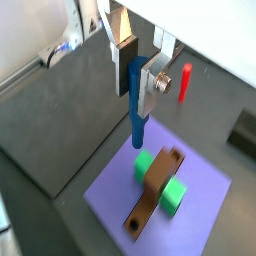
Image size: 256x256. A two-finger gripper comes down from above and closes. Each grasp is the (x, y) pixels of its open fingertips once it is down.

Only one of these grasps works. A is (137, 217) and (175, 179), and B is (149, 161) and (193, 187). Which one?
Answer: B

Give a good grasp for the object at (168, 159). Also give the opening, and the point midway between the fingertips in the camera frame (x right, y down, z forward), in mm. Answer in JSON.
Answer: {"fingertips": [[145, 170], [180, 214]], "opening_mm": 84, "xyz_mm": [67, 85, 288]}

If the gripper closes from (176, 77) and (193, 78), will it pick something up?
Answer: Yes

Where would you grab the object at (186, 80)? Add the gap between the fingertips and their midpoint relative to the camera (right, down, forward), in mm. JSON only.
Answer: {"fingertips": [[178, 76], [192, 80]], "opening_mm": 43, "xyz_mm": [182, -115, 472]}

